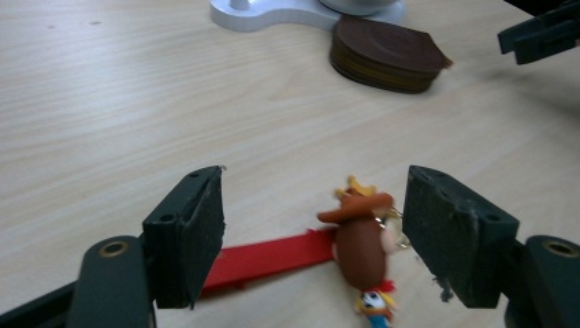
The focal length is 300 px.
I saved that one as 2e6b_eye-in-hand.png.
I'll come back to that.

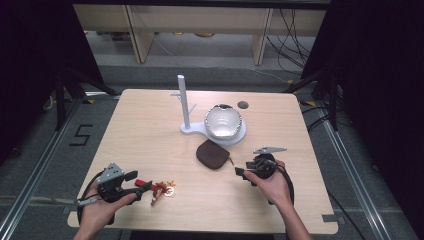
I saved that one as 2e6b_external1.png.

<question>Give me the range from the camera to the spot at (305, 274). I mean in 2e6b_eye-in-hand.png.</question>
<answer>Its depth is about 15.4 centimeters.</answer>
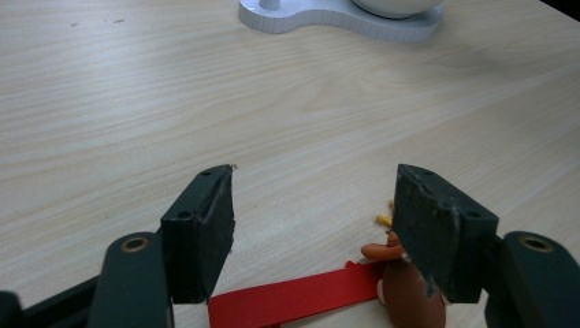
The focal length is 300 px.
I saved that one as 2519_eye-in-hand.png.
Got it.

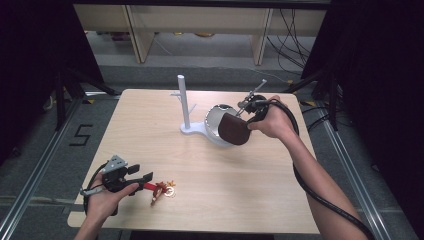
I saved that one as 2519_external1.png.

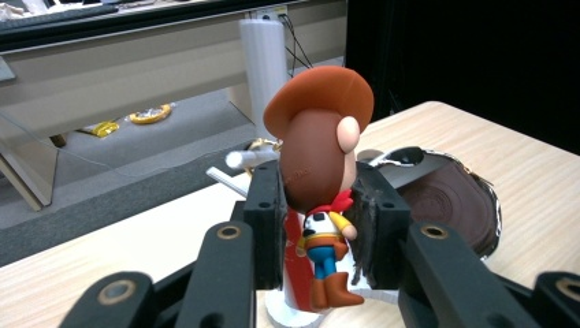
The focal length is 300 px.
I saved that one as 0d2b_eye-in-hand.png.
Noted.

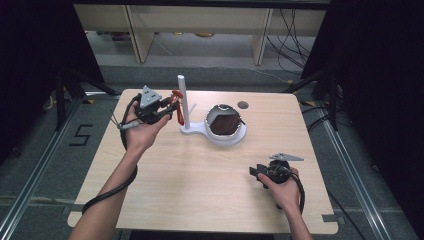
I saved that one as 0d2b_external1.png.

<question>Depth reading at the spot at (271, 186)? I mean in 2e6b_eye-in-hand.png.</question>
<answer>It's about 18.6 centimeters away.</answer>
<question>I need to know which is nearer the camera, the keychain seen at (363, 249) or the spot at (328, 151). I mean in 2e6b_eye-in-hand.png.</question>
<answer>The keychain seen at (363, 249), by the look of it.</answer>
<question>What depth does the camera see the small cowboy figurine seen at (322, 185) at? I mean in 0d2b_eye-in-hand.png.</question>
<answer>9.3 centimeters, roughly.</answer>
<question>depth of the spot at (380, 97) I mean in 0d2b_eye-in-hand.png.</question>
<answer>Close to 142.4 centimeters.</answer>
